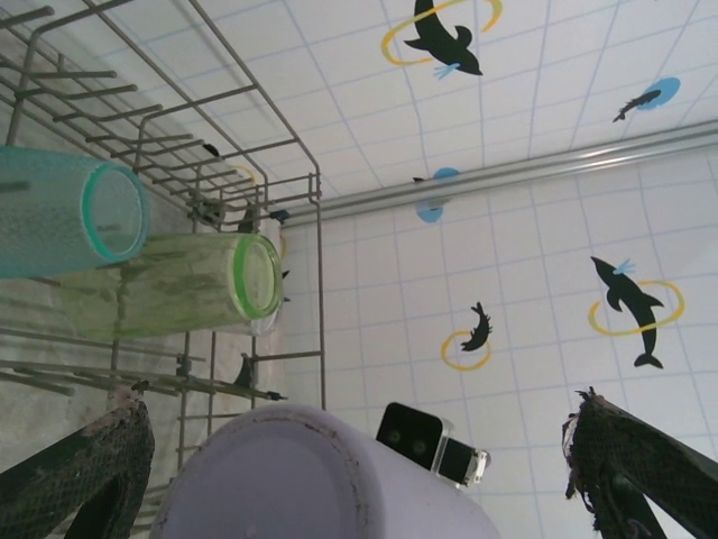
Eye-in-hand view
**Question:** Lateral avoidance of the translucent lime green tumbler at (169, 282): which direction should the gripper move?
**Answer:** right

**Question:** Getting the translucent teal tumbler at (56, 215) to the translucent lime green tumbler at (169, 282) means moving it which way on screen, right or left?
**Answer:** right

